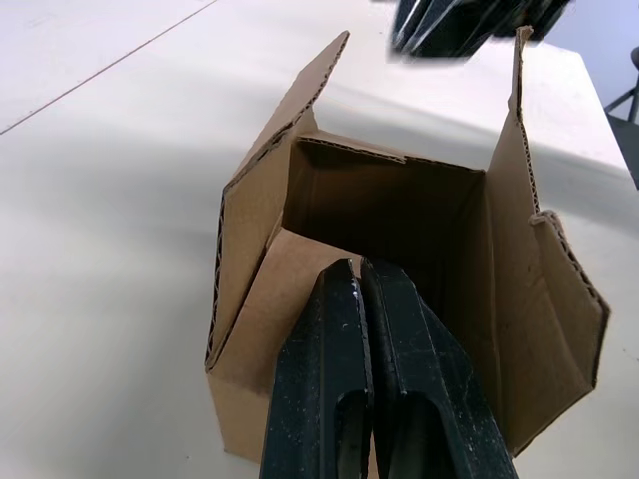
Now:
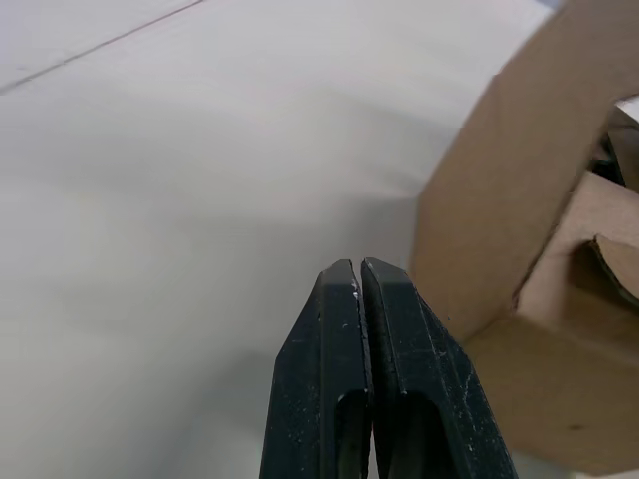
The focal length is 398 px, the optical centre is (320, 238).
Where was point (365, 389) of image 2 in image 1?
on the gripper
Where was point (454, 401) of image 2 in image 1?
on the gripper
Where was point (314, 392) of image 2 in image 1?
on the gripper
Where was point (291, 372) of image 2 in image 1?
on the gripper
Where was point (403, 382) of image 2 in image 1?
on the gripper
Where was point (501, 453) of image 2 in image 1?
on the gripper
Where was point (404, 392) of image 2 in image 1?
on the gripper
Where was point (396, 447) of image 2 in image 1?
on the gripper
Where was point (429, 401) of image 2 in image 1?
on the gripper
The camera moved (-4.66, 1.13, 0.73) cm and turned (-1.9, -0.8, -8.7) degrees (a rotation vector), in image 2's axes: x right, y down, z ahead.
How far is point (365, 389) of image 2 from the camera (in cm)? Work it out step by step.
In image 1: it moves with the camera, so can't triangulate
Estimated depth ≈ 5.8 cm
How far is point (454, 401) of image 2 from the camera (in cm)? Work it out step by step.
In image 1: it moves with the camera, so can't triangulate
Estimated depth ≈ 5.7 cm
